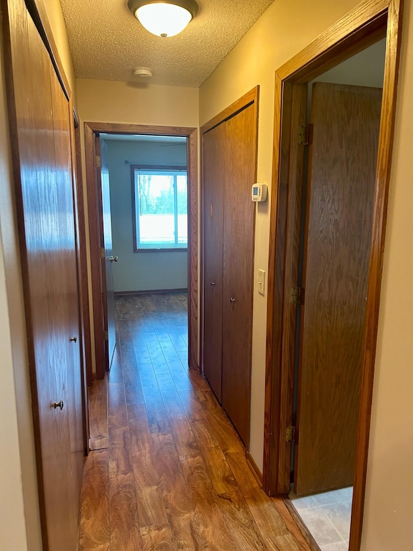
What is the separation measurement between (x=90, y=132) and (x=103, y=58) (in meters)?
0.63

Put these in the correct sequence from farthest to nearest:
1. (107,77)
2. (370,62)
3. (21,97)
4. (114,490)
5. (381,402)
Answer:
1. (107,77)
2. (114,490)
3. (370,62)
4. (381,402)
5. (21,97)

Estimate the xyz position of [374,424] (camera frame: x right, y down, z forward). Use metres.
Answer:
(0.51, 0.45, 1.13)

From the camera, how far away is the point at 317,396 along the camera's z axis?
195 centimetres

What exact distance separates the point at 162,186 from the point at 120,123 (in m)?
3.29

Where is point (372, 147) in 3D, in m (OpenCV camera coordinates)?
(0.80, -0.62, 1.79)

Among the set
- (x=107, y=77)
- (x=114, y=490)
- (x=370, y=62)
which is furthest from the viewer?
(x=107, y=77)

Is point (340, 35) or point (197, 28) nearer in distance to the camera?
point (340, 35)

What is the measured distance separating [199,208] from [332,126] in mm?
1676

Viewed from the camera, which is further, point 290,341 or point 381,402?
point 290,341

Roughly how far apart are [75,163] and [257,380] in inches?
65.9

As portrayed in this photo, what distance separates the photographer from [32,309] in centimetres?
89

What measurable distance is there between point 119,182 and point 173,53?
3.84 metres

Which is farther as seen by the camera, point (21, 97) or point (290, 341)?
point (290, 341)

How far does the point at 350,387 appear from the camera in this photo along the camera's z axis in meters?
1.98

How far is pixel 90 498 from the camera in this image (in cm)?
199

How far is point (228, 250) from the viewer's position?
256 centimetres

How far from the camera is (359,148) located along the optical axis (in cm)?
179

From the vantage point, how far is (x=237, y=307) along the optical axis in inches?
95.7

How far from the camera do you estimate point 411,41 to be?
960 millimetres

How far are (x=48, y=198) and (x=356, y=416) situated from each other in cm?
187

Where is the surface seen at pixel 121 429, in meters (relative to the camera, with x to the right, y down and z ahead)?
(-0.60, 1.08, 2.61)

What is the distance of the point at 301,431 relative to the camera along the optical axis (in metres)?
1.96
